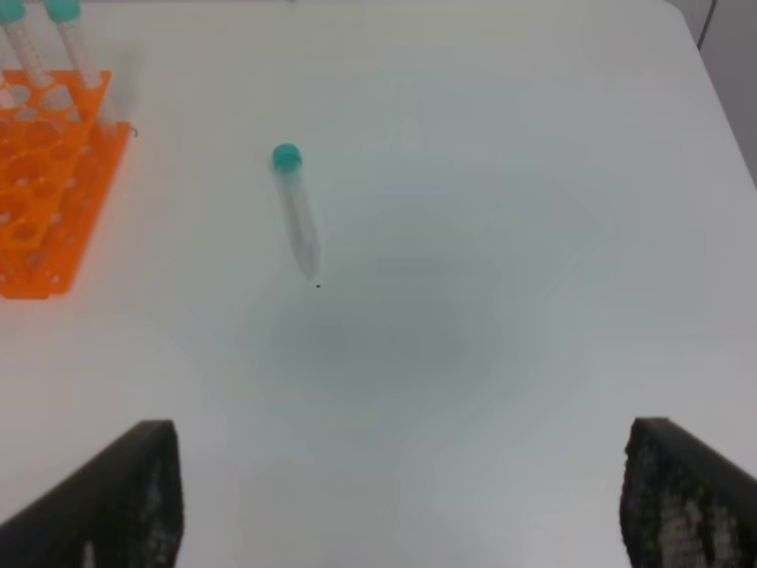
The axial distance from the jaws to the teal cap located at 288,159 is 43.6cm.
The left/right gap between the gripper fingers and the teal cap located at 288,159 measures 5.9cm to the left.
